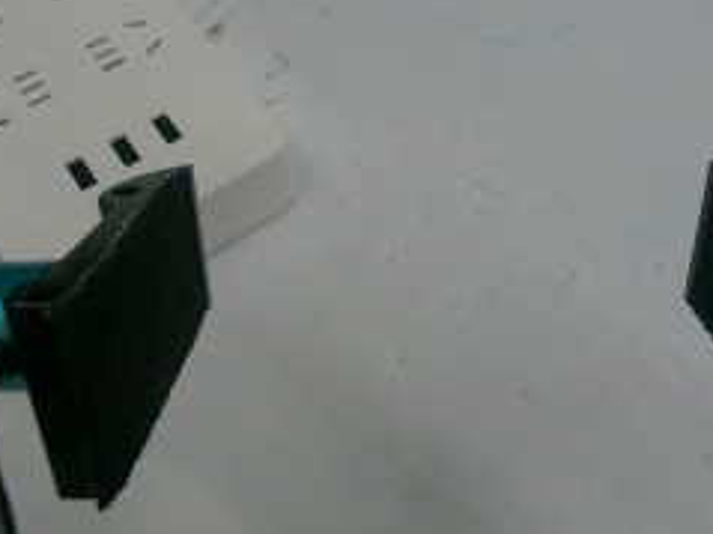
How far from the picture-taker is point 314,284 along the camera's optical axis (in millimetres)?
208

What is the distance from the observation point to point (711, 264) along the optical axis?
101mm

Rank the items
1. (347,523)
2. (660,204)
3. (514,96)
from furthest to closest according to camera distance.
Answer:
(514,96), (660,204), (347,523)

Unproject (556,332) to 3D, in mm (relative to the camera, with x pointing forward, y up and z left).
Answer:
(197, -20, -62)

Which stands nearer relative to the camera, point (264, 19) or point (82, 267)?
point (82, 267)

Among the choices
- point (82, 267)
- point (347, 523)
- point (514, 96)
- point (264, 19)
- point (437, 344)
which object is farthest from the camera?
point (264, 19)

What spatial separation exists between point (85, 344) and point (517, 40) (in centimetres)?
22.8

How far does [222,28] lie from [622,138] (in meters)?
0.163

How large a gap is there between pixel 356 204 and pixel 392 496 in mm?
95

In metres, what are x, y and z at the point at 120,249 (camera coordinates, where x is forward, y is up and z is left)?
(0.084, 0.002, 0.030)

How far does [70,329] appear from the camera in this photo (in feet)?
0.238

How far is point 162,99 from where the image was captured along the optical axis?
20.6 centimetres

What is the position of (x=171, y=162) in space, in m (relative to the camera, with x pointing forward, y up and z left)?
(0.194, 0.031, 0.054)

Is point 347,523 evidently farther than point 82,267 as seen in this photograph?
Yes

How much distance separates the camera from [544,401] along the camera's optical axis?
0.188 meters

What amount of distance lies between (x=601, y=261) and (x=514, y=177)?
0.042m

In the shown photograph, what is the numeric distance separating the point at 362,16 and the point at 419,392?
15.9 centimetres

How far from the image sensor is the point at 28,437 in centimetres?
18.9

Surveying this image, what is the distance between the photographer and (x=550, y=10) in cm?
26.3

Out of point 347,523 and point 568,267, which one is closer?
point 347,523

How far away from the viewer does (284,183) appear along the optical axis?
0.209 meters

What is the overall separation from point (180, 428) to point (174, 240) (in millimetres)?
102

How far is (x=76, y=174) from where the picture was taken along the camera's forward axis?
193mm
